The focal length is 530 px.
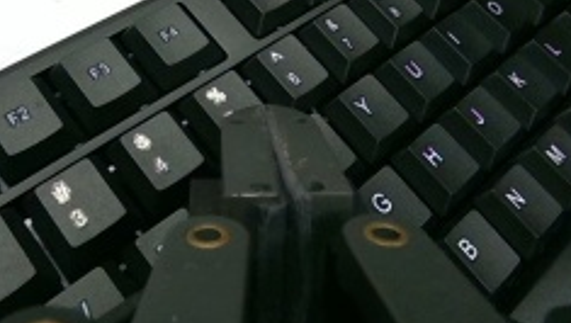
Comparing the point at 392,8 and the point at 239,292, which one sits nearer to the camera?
the point at 239,292

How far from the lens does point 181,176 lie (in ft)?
0.343

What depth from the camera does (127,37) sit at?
116 millimetres

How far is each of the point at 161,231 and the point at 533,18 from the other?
122 millimetres

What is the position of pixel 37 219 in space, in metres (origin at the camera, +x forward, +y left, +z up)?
(0.095, 0.047, -0.011)

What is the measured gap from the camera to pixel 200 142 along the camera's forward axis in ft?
0.371

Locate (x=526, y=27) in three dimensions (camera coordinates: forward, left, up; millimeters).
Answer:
(155, -67, 38)

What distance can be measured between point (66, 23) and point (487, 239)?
0.385ft

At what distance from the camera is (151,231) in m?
0.099

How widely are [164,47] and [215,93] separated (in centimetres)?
1.6

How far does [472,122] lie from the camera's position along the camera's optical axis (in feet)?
0.437

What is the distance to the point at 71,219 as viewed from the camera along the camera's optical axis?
0.095m

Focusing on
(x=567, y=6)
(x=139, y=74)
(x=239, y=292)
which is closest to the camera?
(x=239, y=292)

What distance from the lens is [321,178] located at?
0.080m

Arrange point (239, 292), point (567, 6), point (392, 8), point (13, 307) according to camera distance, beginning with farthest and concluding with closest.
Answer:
point (567, 6), point (392, 8), point (13, 307), point (239, 292)

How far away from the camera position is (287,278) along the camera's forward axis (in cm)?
8.2

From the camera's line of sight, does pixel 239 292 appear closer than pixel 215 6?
Yes

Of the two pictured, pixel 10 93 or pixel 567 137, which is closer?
pixel 10 93

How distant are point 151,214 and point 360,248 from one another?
0.161ft

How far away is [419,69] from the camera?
0.442ft

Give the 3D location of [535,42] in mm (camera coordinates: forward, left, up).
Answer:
(152, -68, 33)

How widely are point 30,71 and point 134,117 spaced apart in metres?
0.024

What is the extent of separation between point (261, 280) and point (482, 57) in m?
0.095
